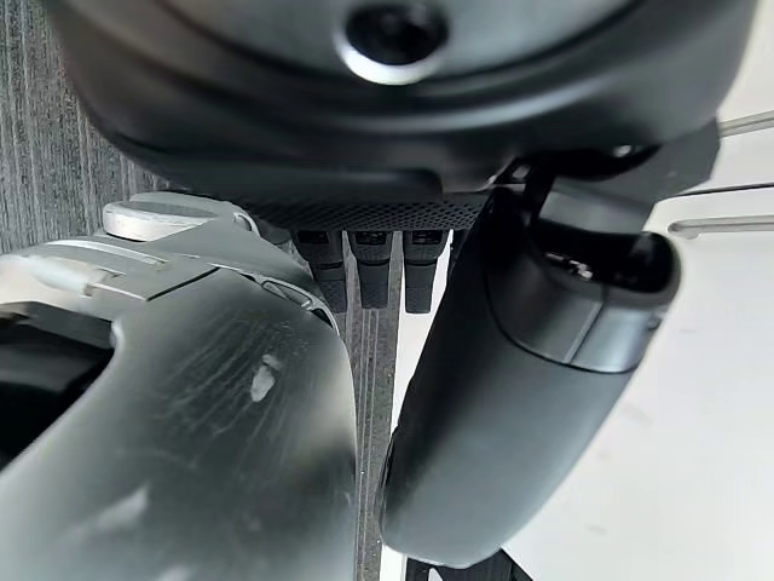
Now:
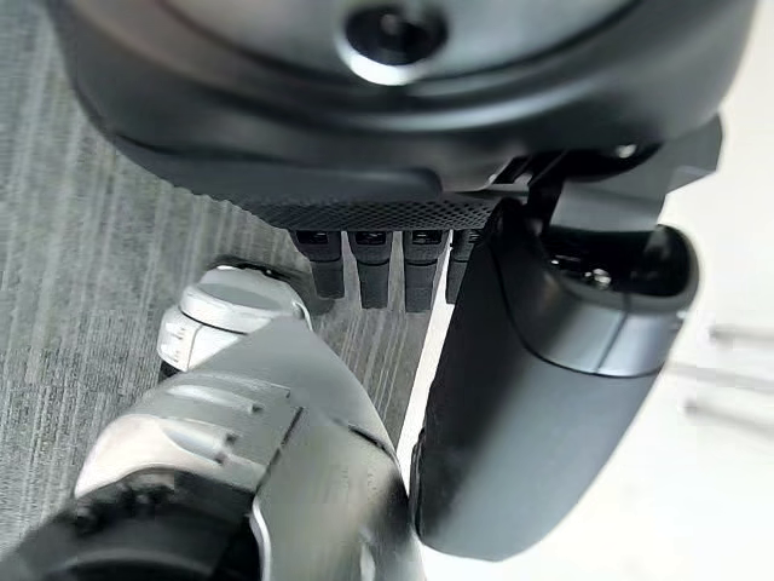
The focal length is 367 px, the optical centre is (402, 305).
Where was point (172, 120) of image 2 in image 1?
on the gripper
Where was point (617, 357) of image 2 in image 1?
moved
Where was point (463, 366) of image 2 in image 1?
on the gripper
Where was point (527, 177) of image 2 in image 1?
on the gripper
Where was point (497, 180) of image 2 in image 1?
on the gripper
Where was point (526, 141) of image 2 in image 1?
on the gripper
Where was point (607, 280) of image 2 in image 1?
on the gripper
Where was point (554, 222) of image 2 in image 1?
on the gripper
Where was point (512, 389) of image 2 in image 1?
on the gripper
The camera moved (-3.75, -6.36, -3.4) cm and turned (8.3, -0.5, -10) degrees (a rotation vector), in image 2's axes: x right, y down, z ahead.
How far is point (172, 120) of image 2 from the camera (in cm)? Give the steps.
Match in image 1: it moves with the camera, so can't triangulate
Estimated depth ≈ 4.8 cm
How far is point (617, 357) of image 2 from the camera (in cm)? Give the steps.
Match in image 1: it moved, so can't triangulate
Estimated depth ≈ 5.5 cm
